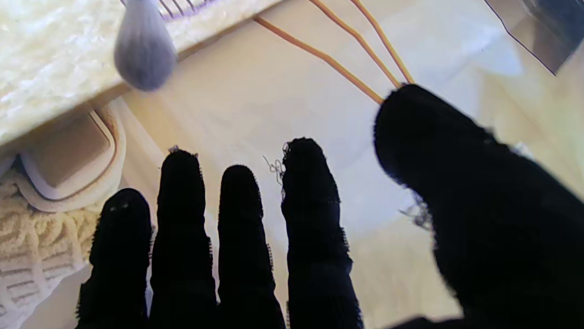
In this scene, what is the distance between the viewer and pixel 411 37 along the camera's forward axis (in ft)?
1.640

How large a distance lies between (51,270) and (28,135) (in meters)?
0.161

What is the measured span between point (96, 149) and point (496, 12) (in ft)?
2.369

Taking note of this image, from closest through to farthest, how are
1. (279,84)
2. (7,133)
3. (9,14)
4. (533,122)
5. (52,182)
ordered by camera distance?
(9,14), (7,133), (52,182), (279,84), (533,122)

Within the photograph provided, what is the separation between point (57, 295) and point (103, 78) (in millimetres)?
242

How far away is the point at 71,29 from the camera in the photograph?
0.762 ft

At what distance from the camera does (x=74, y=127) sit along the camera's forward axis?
354 mm

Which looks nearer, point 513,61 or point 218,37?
point 218,37

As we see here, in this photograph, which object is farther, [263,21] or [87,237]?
[263,21]

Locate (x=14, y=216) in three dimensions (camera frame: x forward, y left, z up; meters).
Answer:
(0.311, 0.315, -0.060)

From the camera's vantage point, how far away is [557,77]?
0.591 metres

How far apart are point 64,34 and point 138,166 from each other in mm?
162

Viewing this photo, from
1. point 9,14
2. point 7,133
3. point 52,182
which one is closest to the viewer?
point 9,14

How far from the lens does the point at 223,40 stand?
1.400 ft

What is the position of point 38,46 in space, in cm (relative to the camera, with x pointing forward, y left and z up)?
(22.5, 20.9, 9.7)

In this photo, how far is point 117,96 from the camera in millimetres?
374

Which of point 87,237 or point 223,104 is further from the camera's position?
point 223,104

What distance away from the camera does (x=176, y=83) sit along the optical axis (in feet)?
1.294

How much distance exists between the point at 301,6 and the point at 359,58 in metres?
0.124

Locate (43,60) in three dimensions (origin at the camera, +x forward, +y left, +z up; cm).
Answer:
(24.3, 22.0, 9.2)

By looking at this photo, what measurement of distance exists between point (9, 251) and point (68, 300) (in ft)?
0.285

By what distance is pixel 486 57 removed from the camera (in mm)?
543

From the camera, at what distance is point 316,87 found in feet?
1.405
